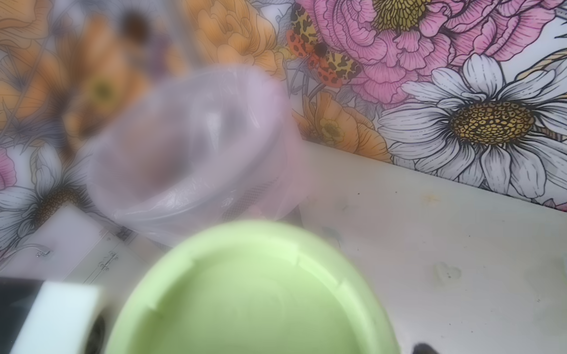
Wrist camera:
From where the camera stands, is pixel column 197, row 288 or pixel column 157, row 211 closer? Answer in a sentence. Pixel column 197, row 288 is nearer the lens.
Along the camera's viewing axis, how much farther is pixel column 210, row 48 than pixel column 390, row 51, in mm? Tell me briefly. Estimated 230 millimeters.
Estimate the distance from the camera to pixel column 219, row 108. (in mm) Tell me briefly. 439 millimeters.
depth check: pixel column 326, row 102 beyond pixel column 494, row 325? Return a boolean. true
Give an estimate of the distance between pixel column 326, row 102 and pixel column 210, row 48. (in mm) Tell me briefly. Straight line: 309 millimeters.
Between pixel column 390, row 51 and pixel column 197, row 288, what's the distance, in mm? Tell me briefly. About 482 millimeters, straight-line.
